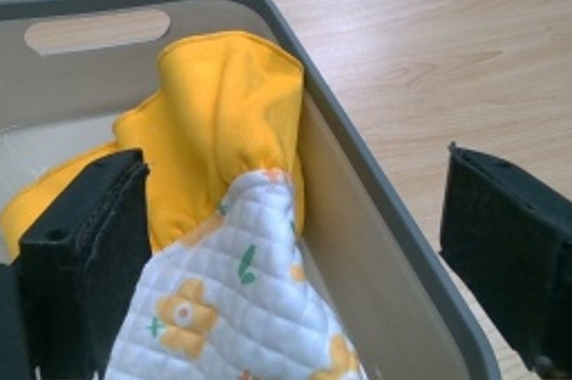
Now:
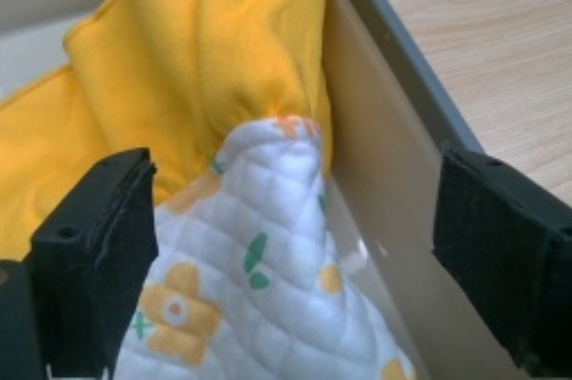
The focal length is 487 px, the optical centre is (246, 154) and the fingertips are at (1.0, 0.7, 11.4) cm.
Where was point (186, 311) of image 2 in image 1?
[192, 314]
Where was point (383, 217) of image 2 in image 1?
[344, 278]
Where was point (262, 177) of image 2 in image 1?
[254, 208]
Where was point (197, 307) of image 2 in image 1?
[200, 310]
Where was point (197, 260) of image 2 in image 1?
[203, 276]
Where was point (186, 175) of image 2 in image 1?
[197, 219]
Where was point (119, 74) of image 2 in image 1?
[153, 148]
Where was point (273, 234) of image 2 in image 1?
[260, 245]
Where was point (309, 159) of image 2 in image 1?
[285, 198]
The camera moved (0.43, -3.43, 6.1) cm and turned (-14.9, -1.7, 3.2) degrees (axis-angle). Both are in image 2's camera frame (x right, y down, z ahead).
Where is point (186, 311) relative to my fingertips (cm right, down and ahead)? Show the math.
In image 1: (192, 314)
Lens distortion: small
Corrected for the turn = (192, 314) rotated by (14.9, 1.7, -3.2) degrees = (214, 184)
Parallax in y = 184 - 311 = -127 px
Pixels from centre = 184 - 154 = 30 px
Depth = (focal length * move down - pixels from centre * move ahead) / parallax = (487 * (-3.43) - 30 * 6.1) / (-127) = (-1670.41 - 183) / (-127) = -1853.41 / (-127) = 14.6 cm
Right of the camera = (x - centre x) * depth / focal length = (186 - 246) * 14.6 / 487 = -1.8 cm
Down from the camera = (y - centre y) * depth / focal length = (311 - 154) * 14.6 / 487 = 4.7 cm
From the fingertips = (right, down, depth) - fingertips = (-1.8, 4.7, 14.6) - (1.0, 0.7, 11.4) = (-2.8, 4.0, 3.2) cm
Would the fingertips close on that exact spot? no
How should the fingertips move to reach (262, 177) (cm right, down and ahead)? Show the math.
In image 1: (254, 208)
Lens distortion: small
Corrected for the turn = (254, 208) rotated by (14.9, 1.7, -3.2) degrees = (268, 80)
Parallax in y = 80 - 177 = -97 px
Pixels from centre = 80 - 154 = -74 px
Depth = (focal length * move down - pixels from centre * move ahead) / parallax = (487 * (-3.43) - (-74) * 6.1) / (-97) = (-1670.41 - (-451.4)) / (-97) = -1219.01 / (-97) = 12.6 cm
Right of the camera = (x - centre x) * depth / focal length = (262 - 246) * 12.6 / 487 = 0.4 cm
Down from the camera = (y - centre y) * depth / focal length = (177 - 154) * 12.6 / 487 = 0.6 cm
From the fingertips = (right, down, depth) - fingertips = (0.4, 0.6, 12.6) - (1.0, 0.7, 11.4) = (-0.6, -0.1, 1.2) cm
Would the fingertips close on that exact spot? maybe
